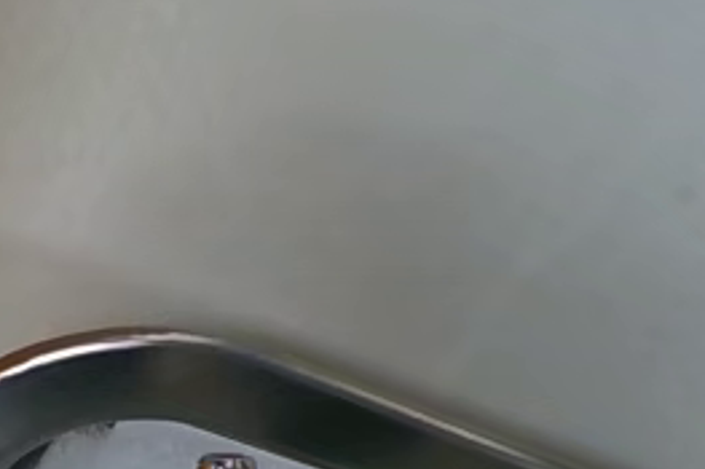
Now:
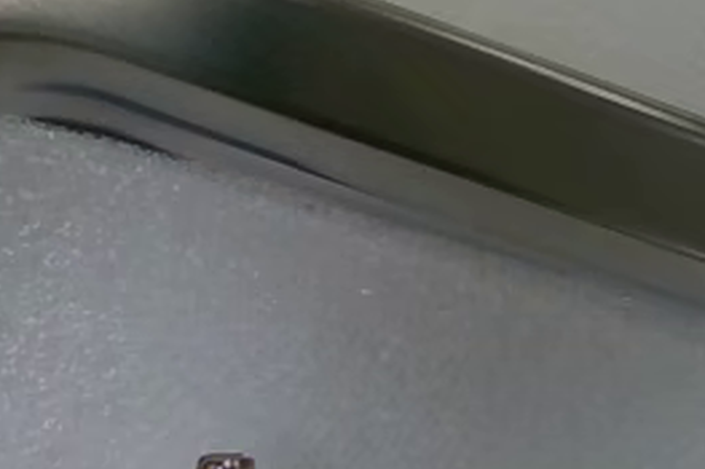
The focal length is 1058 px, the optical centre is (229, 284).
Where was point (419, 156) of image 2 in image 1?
out of view
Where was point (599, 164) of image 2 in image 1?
out of view
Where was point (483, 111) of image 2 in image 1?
out of view
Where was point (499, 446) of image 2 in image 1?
out of view
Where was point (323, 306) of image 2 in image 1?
out of view
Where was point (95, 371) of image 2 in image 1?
out of view
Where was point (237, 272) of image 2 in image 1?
out of view
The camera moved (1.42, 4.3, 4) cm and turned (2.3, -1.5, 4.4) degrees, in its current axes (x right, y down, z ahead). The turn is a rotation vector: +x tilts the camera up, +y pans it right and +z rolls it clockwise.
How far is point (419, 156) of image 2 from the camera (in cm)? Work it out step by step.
Same point in image 1: out of view, so can't triangulate
Estimated depth ~ 9.5 cm
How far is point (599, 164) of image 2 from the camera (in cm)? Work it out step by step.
Same point in image 1: out of view, so can't triangulate
Estimated depth ~ 9.6 cm
